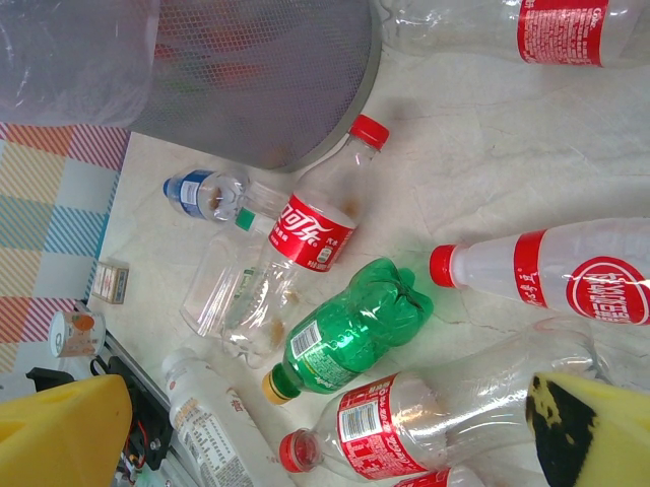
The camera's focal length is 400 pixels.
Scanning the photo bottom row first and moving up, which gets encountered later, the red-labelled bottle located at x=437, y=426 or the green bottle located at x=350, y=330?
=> The green bottle
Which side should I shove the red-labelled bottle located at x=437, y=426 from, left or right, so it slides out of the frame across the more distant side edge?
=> Right
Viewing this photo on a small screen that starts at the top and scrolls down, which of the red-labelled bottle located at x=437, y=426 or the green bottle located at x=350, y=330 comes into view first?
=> The green bottle
